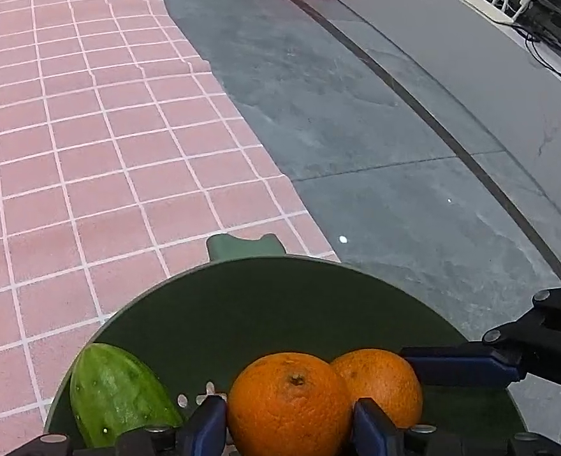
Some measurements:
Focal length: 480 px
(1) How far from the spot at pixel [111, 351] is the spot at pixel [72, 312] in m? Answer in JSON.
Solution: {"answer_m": 0.114}
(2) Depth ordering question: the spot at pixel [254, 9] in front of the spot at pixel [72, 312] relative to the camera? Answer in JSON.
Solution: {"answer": false}
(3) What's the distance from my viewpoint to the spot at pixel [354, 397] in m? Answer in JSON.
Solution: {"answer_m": 0.164}
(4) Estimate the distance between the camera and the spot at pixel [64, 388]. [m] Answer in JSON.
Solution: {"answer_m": 0.138}
